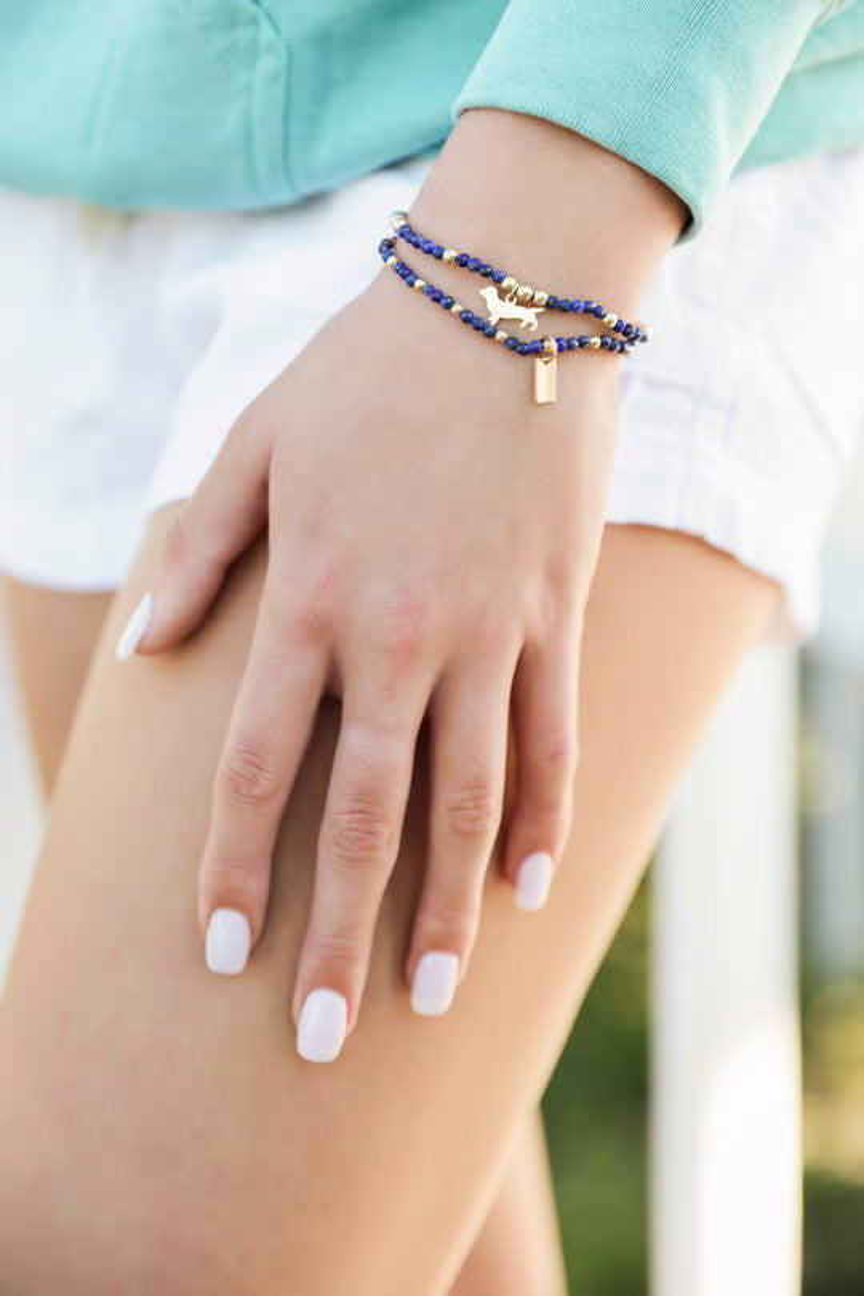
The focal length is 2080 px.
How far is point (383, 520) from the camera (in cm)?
46.2
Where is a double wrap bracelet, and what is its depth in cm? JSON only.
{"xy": [512, 308], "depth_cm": 47.4}
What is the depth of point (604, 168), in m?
0.472
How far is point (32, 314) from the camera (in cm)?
63.0
